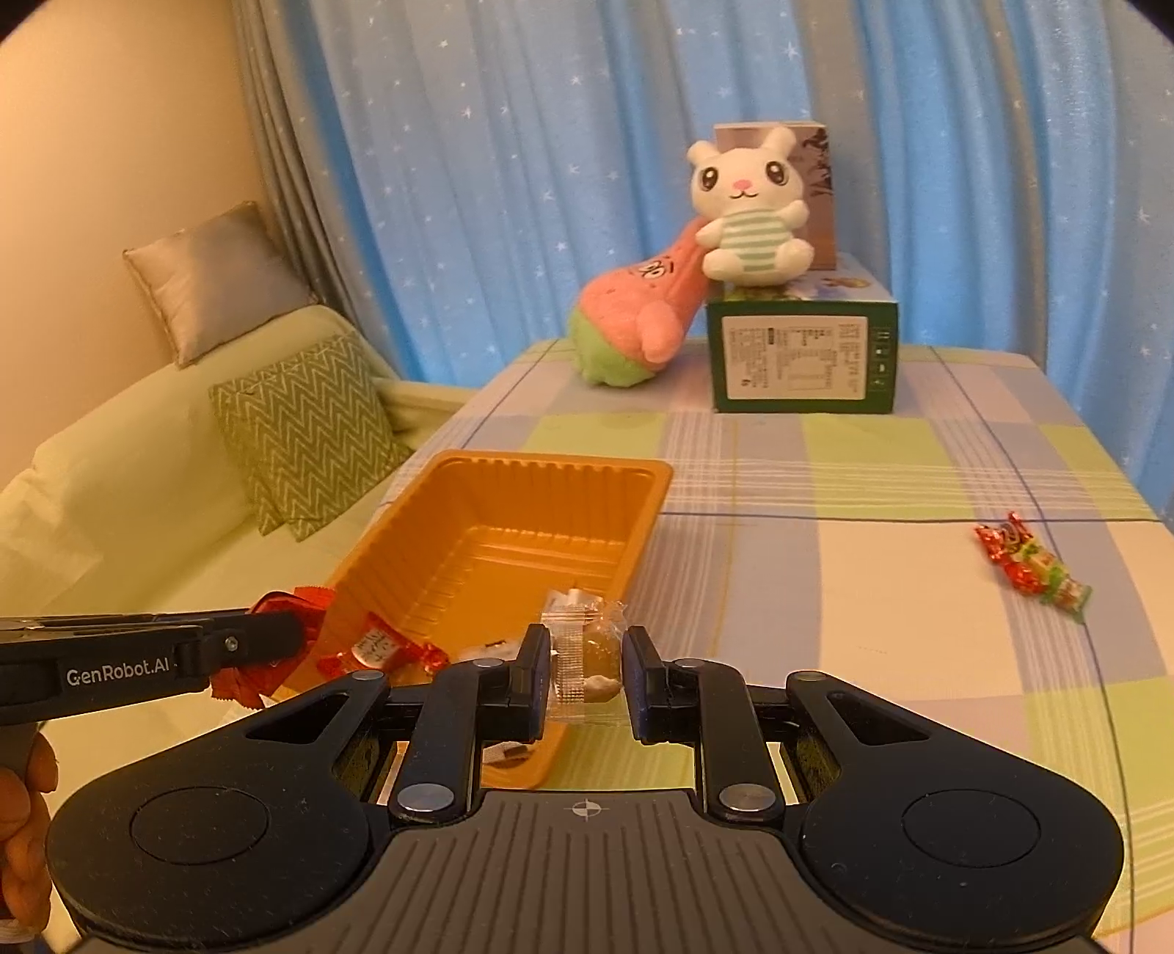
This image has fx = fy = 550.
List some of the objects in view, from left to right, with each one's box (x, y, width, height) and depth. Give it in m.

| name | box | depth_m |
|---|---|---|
| beige pillow | [124, 202, 192, 165] | 1.074 |
| green patterned pillow | [209, 367, 76, 168] | 1.166 |
| green patterned pillow | [219, 335, 192, 206] | 1.138 |
| orange plastic basket | [286, 451, 386, 337] | 0.471 |
| pink plush toy | [568, 217, 140, 170] | 0.612 |
| white plush toy | [688, 125, 126, 160] | 0.483 |
| green box | [706, 254, 192, 160] | 0.507 |

